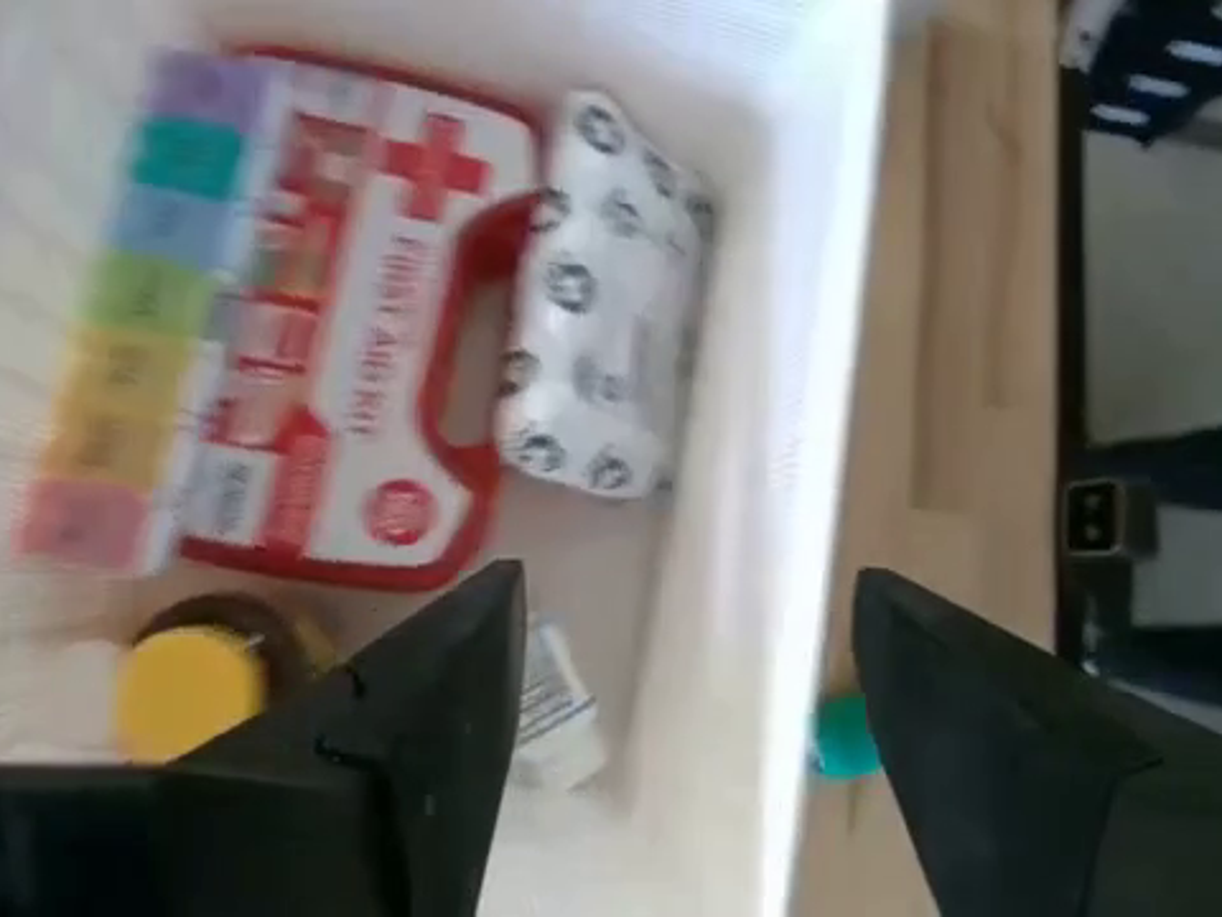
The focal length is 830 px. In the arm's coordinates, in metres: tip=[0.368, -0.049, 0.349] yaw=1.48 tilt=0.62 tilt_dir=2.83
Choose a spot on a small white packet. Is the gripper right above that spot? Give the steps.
Small white packet: pixel (558, 714)
Going straight down, the gripper lands at: (554, 658)
Offset right in the picture ~ 0.003 m
Offset up in the picture ~ -0.026 m
Picture right, in the arm's axes = (cos(yaw), sin(yaw)) = (cos(1.48), sin(1.48)) = (0.091, 0.996)
Picture up, in the arm's axes = (-sin(yaw), cos(yaw)) = (-0.996, 0.091)
Move = offset right * picture right + offset up * picture up = 0.003 * (0.091, 0.996) + (-0.026) * (-0.996, 0.091) = (0.026, 0.001) m
New position = tip + move = (0.368, -0.049) + (0.026, 0.001) = (0.394, -0.048) m
Length of the move = sqrt(0.026**2 + 0.001**2) = 0.026 m
Lined up (within 0.02 m)? 0.026 >= 0.02, so no
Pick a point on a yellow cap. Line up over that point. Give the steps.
Yellow cap: pixel (192, 689)
Going straight down, the gripper lands at: (554, 658)
Offset right in the picture ~ -0.135 m
Offset up in the picture ~ -0.013 m
Picture right, in the arm's axes = (cos(yaw), sin(yaw)) = (cos(1.48), sin(1.48)) = (0.091, 0.996)
Picture up, in the arm's axes = (-sin(yaw), cos(yaw)) = (-0.996, 0.091)
Move = offset right * picture right + offset up * picture up = -0.135 * (0.091, 0.996) + (-0.013) * (-0.996, 0.091) = (0.001, -0.136) m
New position = tip + move = (0.368, -0.049) + (0.001, -0.136) = (0.369, -0.185) m
Length of the move = sqrt(0.001**2 + (-0.136)**2) = 0.136 m
Lined up before the move (within 0.02 m)? 0.136 >= 0.02, so no
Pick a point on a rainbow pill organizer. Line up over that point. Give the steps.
Rainbow pill organizer: pixel (128, 304)
Going straight down, the gripper lands at: (554, 658)
Offset right in the picture ~ -0.183 m
Offset up in the picture ~ 0.139 m
Picture right, in the arm's axes = (cos(yaw), sin(yaw)) = (cos(1.48), sin(1.48)) = (0.091, 0.996)
Picture up, in the arm's axes = (-sin(yaw), cos(yaw)) = (-0.996, 0.091)
Move = offset right * picture right + offset up * picture up = -0.183 * (0.091, 0.996) + 0.139 * (-0.996, 0.091) = (-0.155, -0.170) m
New position = tip + move = (0.368, -0.049) + (-0.155, -0.170) = (0.213, -0.219) m
Length of the move = sqrt((-0.155)**2 + (-0.170)**2) = 0.230 m
Lined up before the move (within 0.02 m)? 0.230 >= 0.02, so no
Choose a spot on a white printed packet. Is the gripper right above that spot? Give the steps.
White printed packet: pixel (609, 291)
Going straight down, the gripper lands at: (554, 658)
Offset right in the picture ~ 0.018 m
Offset up in the picture ~ 0.167 m
Picture right, in the arm's axes = (cos(yaw), sin(yaw)) = (cos(1.48), sin(1.48)) = (0.091, 0.996)
Picture up, in the arm's axes = (-sin(yaw), cos(yaw)) = (-0.996, 0.091)
Move = offset right * picture right + offset up * picture up = 0.018 * (0.091, 0.996) + 0.167 * (-0.996, 0.091) = (-0.165, 0.033) m
New position = tip + move = (0.368, -0.049) + (-0.165, 0.033) = (0.203, -0.016) m
Length of the move = sqrt((-0.165)**2 + 0.033**2) = 0.168 m
Lined up (within 0.02 m)? 0.168 >= 0.02, so no
